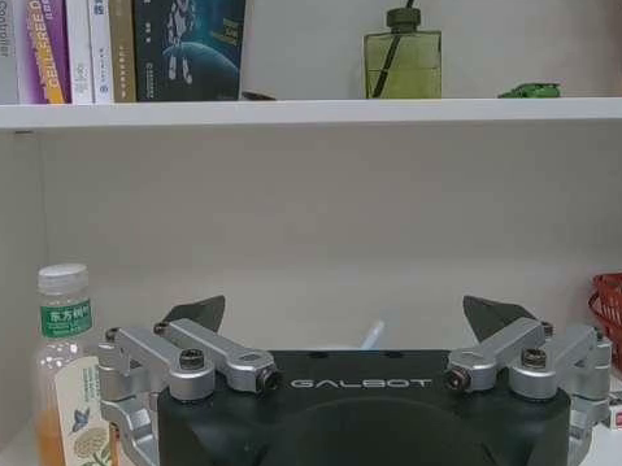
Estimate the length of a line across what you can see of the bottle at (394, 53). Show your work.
Real size ~ 8.7 cm
Opposite edges: (365, 53), (440, 53)
Size in the image = 440 - 365 = 75 px
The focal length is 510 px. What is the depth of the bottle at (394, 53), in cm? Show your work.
Depth = focal length * real size / size in the image = 510 * 8.7 / 75 = 59.2 cm
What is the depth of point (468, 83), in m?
0.675
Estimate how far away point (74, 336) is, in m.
0.448
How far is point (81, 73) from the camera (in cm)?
45.2
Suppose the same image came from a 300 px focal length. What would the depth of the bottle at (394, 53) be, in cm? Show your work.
Depth = focal length * real size / size in the image = 300 * 8.7 / 75 = 34.8 cm
